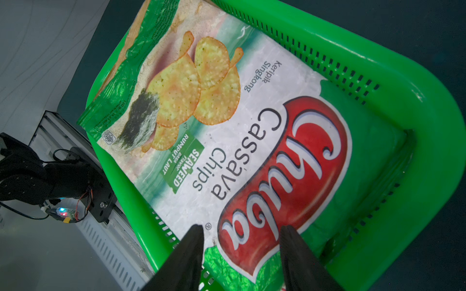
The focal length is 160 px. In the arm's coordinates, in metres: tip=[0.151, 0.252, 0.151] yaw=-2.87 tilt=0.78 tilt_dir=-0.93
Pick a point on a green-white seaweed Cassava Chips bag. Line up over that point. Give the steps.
Green-white seaweed Cassava Chips bag: pixel (248, 150)
Going straight down, the gripper lands at: (256, 221)
Gap right in the image ≈ -0.004 m
Gap up in the image ≈ 0.053 m
Image right, in the arm's axes = (cos(yaw), sin(yaw)) = (cos(-2.87), sin(-2.87)) = (-0.963, -0.268)
Image up, in the arm's axes = (-sin(yaw), cos(yaw)) = (0.268, -0.963)
Move = gap right × image right + gap up × image up = -0.004 × (-0.963, -0.268) + 0.053 × (0.268, -0.963) = (0.018, -0.050) m
Target = tip + move = (0.151, 0.252) + (0.018, -0.050) = (0.169, 0.202) m
Distance to move = √(0.018² + (-0.050)²) = 0.053 m
Lined up before the move (within 0.02 m)? 0.053 ≥ 0.02, so no
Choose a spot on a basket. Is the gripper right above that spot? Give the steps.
Basket: pixel (381, 78)
Going straight down, the gripper lands at: (256, 221)
Gap right in the image ≈ 0.106 m
Gap up in the image ≈ 0.110 m
Image right, in the arm's axes = (cos(yaw), sin(yaw)) = (cos(-2.87), sin(-2.87)) = (-0.963, -0.268)
Image up, in the arm's axes = (-sin(yaw), cos(yaw)) = (0.268, -0.963)
Move = gap right × image right + gap up × image up = 0.106 × (-0.963, -0.268) + 0.110 × (0.268, -0.963) = (-0.073, -0.134) m
Target = tip + move = (0.151, 0.252) + (-0.073, -0.134) = (0.078, 0.118) m
Distance to move = √((-0.073)² + (-0.134)²) = 0.153 m
Lined up (within 0.02 m)? 0.153 ≥ 0.02, so no
